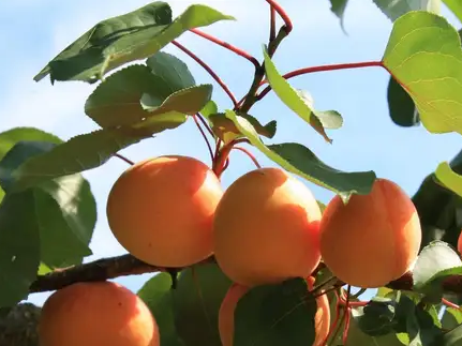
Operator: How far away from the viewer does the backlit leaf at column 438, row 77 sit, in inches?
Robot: 22.3 inches
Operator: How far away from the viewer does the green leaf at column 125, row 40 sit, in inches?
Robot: 22.5 inches
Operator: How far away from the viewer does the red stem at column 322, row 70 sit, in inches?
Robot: 23.6 inches
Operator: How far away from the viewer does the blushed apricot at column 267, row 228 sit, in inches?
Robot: 22.3 inches
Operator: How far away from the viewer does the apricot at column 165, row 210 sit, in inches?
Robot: 22.8 inches
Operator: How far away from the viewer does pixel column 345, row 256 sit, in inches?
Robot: 22.2 inches
